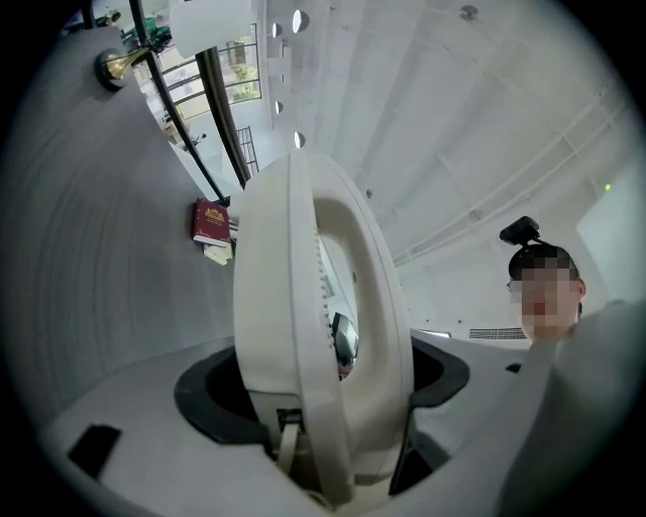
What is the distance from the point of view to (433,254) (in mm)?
2415

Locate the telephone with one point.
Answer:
(273, 302)

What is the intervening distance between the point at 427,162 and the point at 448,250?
1.558 metres

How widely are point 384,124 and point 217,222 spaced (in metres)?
3.805

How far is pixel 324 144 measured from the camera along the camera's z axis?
15.225 ft

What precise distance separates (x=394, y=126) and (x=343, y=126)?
184.9 cm

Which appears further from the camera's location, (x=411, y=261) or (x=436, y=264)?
(x=411, y=261)

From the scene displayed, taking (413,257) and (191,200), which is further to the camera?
(413,257)

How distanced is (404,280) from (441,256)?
1302mm

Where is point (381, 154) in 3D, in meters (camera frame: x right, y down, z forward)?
(1.327, -2.347, 3.006)

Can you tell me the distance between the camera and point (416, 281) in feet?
9.965

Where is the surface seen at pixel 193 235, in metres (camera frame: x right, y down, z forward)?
(-0.529, -0.084, 0.504)

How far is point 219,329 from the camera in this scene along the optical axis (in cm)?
51.2

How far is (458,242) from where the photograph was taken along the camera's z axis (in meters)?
1.863

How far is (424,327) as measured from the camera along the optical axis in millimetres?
2924

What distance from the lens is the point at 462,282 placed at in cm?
195.1

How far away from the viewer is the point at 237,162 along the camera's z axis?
2.319 ft
